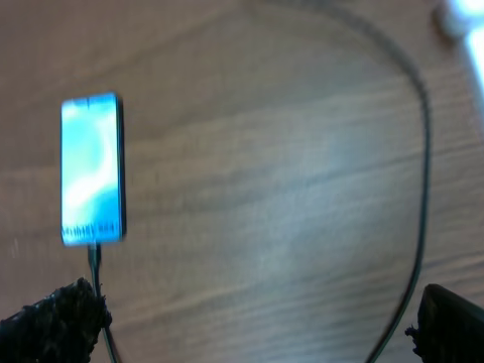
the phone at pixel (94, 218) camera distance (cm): 34.4
